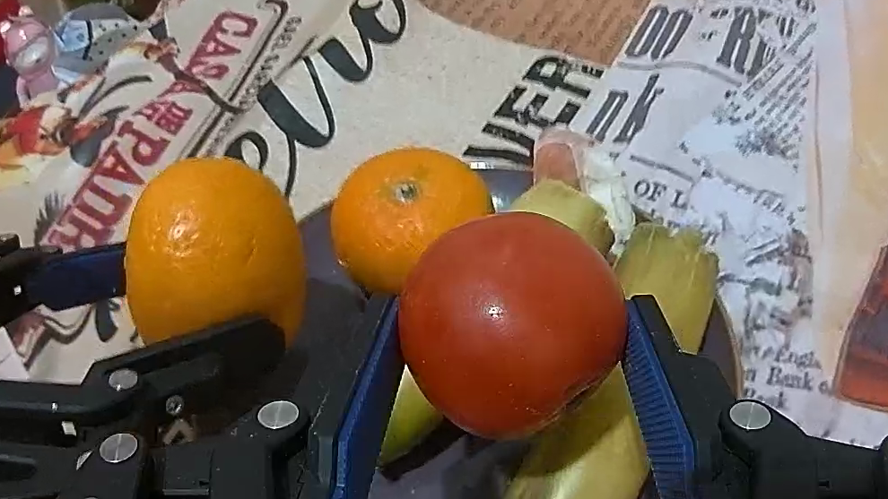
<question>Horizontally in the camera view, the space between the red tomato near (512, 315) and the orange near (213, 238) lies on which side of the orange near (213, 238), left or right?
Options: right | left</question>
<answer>right</answer>
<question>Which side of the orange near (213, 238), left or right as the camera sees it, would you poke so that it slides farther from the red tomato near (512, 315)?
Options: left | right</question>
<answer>right</answer>
